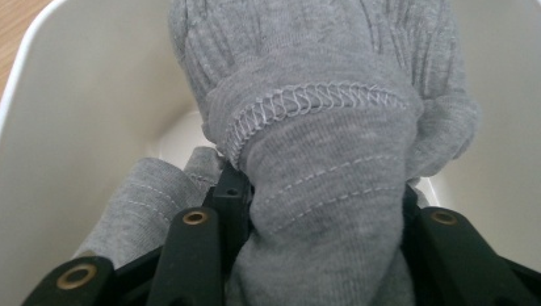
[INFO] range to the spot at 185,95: 7.8in
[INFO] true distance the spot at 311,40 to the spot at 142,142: 5.8in
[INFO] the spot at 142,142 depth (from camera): 7.4in
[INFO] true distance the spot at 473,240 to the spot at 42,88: 5.8in
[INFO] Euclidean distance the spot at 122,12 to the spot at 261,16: 3.3in
